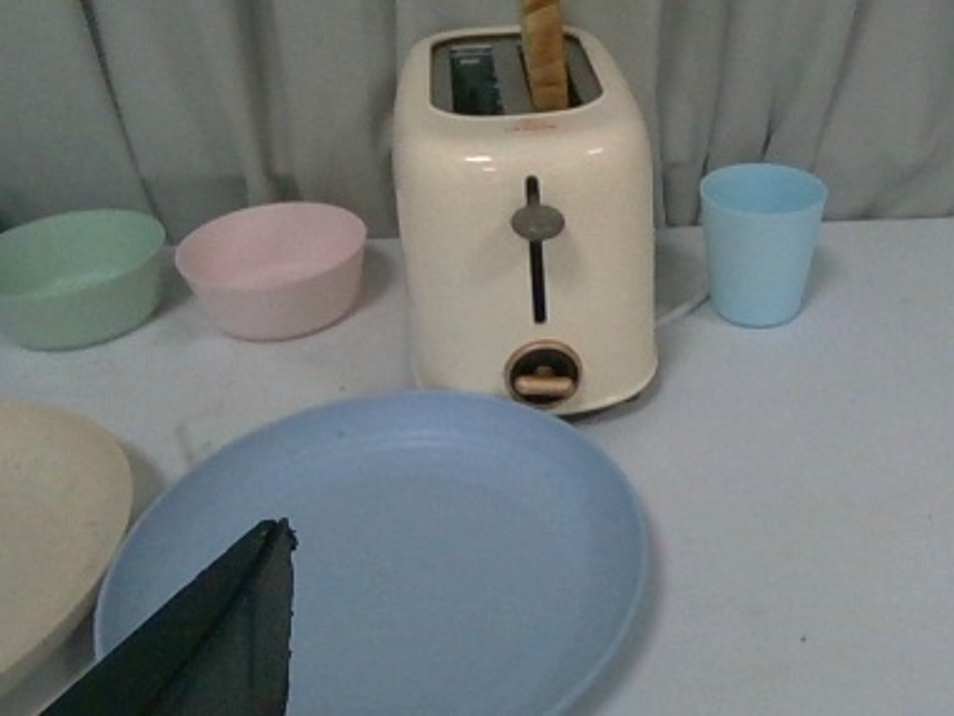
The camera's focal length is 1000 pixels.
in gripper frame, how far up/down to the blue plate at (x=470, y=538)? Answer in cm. The up/down offset of the blue plate at (x=470, y=538) from the tool axis, in the gripper's own frame, is 26.3 centimetres down.
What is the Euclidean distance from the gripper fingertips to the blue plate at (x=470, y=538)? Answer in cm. Distance from the fingertips to the blue plate: 38.5 centimetres.
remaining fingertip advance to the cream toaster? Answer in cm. Measured along the approach axis, the fingertips are short of the cream toaster by 35.5 centimetres.
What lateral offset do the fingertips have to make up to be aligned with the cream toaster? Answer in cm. The lateral shift required before the jaws line up with the cream toaster is 3.7 centimetres to the left.
